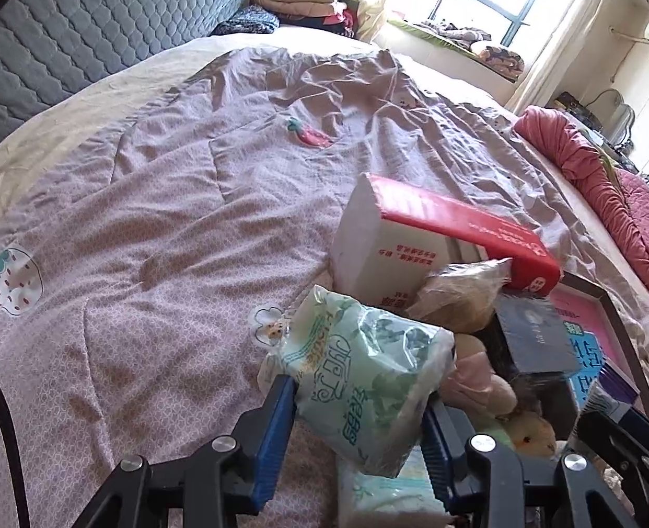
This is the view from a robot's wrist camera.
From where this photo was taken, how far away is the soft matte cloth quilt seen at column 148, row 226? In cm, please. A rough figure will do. About 23cm.
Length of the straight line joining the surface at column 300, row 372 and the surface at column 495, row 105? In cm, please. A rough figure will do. That's roughly 181cm.
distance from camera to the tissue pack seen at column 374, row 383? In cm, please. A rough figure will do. That's 9cm.
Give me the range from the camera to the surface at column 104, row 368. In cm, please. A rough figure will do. About 14cm from the camera.
